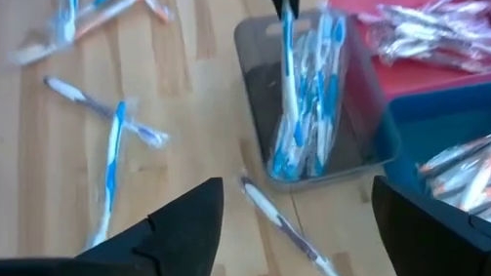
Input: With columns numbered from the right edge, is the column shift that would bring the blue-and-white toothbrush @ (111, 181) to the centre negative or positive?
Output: Negative
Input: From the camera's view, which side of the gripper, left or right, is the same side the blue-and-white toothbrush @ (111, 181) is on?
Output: Left
